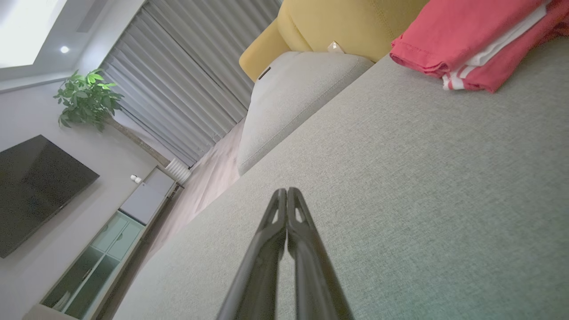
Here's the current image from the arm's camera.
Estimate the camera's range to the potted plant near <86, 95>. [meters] 2.689 meters
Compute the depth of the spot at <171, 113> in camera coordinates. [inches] 148.1 inches
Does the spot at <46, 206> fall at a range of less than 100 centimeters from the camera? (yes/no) No
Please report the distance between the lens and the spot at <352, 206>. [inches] 8.0 inches
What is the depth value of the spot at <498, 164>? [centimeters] 14.6 centimeters
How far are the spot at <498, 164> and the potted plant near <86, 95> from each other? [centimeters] 383.1 centimeters
